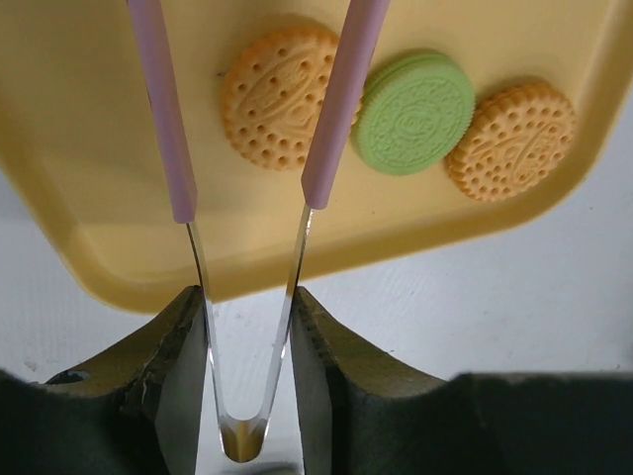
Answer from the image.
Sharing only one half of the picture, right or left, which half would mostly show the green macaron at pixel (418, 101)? right
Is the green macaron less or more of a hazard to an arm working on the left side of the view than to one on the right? less
